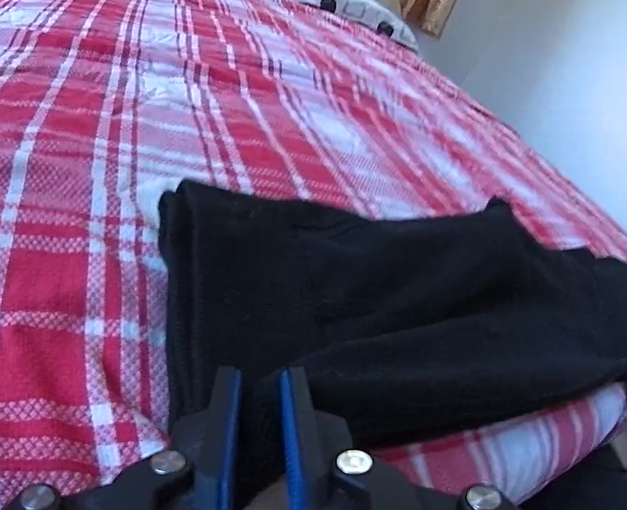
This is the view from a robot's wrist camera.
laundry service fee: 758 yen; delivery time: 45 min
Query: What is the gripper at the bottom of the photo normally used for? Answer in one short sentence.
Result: It is used to grasp and move objects.
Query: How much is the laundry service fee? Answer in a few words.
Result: 758 yen
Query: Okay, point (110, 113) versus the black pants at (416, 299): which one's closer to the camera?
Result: Of point (110, 113) and the black pants at (416, 299), the one in front from the camera's view is the black pants at (416, 299).
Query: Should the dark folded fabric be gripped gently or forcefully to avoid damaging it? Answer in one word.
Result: Gently
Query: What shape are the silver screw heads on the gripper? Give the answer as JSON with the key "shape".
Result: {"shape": "round"}
